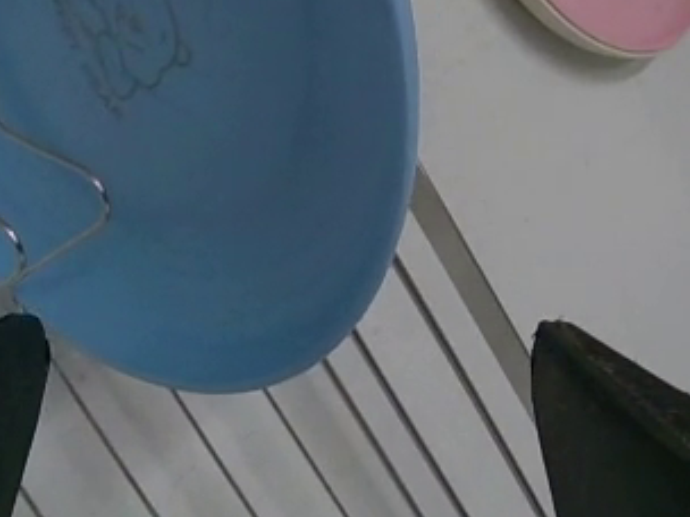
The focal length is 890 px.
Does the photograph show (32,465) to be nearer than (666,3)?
Yes

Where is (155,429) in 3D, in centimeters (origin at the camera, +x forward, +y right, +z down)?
(32.5, -6.9, 6.2)

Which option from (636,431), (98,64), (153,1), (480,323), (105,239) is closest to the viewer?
(636,431)

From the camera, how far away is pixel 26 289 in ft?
0.91

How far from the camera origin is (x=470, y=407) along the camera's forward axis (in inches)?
16.41

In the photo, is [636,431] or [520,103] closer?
[636,431]

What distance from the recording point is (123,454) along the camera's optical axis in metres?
0.32

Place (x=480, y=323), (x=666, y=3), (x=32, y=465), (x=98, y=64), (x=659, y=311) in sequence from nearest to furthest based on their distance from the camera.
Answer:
(x=98, y=64)
(x=32, y=465)
(x=480, y=323)
(x=659, y=311)
(x=666, y=3)

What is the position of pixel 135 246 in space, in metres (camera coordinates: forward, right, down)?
(0.256, -0.061, -0.004)

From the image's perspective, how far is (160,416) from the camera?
0.33m

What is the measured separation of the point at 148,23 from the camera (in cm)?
22.4

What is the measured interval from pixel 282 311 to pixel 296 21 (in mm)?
70

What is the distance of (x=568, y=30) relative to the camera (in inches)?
18.95

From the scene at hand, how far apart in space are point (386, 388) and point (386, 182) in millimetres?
223

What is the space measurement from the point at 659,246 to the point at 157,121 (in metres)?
0.37

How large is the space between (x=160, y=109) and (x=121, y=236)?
0.145ft

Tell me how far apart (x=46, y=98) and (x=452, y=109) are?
9.25 inches

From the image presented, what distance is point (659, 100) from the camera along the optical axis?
0.55 meters

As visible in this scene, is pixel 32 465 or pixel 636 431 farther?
pixel 32 465

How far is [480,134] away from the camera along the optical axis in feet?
1.48

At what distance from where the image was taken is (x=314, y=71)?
0.19 m

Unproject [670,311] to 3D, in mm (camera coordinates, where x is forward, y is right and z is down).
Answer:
(517, 186, 30)

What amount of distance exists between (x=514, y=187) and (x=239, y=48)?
0.28m
